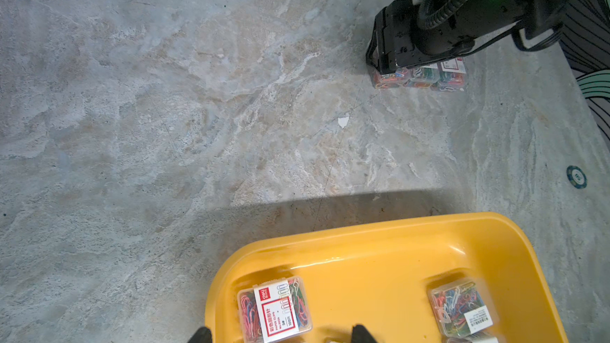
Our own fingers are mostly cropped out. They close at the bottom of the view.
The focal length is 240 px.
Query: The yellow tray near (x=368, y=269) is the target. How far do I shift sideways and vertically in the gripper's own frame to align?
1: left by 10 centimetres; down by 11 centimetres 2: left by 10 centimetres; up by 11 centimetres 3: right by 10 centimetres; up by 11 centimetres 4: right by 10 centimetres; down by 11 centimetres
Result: 4: right by 10 centimetres; down by 11 centimetres
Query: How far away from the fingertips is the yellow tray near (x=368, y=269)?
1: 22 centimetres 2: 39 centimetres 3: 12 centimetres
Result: 1: 22 centimetres
